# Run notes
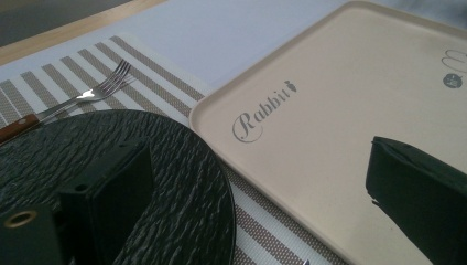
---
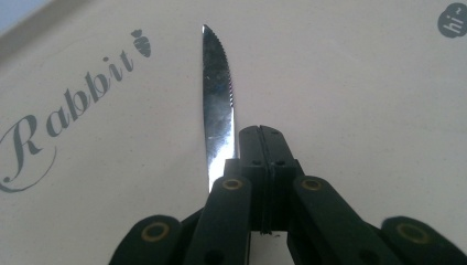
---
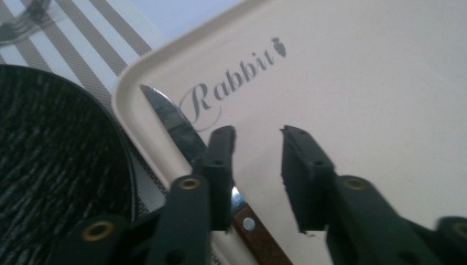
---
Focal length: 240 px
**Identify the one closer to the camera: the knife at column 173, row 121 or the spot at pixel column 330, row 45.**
The knife at column 173, row 121.

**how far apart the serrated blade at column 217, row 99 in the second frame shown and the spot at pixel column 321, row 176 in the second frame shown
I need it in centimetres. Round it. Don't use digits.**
Six centimetres.

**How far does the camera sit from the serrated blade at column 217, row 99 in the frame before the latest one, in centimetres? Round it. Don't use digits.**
Thirteen centimetres.

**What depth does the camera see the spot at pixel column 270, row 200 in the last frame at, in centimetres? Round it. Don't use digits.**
Fourteen centimetres.

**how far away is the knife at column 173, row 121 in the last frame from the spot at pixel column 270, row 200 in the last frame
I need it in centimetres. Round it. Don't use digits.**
Eight centimetres.

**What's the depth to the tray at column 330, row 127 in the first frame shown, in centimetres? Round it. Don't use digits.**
Twenty-three centimetres.

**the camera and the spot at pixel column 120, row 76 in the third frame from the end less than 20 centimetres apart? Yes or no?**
No.

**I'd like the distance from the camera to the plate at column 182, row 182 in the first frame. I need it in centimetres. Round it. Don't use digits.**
Eighteen centimetres.

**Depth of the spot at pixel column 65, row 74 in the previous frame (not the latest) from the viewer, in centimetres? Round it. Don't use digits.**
Thirteen centimetres.

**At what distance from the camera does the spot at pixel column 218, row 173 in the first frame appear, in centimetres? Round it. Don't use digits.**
Eighteen centimetres.

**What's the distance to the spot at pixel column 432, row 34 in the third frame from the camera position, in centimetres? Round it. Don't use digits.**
Nineteen centimetres.

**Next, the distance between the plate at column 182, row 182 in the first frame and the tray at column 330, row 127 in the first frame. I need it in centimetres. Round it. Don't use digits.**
Fifteen centimetres.

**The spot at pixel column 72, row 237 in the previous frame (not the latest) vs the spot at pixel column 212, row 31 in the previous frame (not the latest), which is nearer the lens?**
The spot at pixel column 72, row 237 in the previous frame (not the latest).

